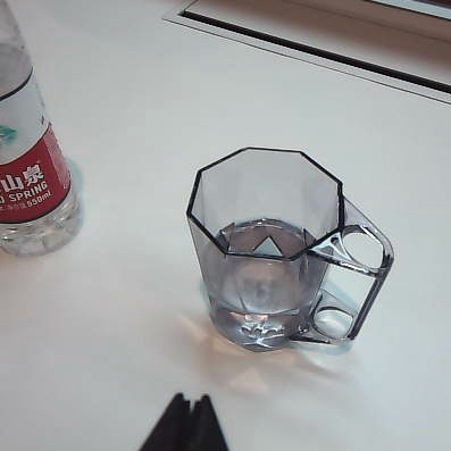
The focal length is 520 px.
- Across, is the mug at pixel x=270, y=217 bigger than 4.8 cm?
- yep
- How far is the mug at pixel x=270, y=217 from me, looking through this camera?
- Its depth is about 12 in.
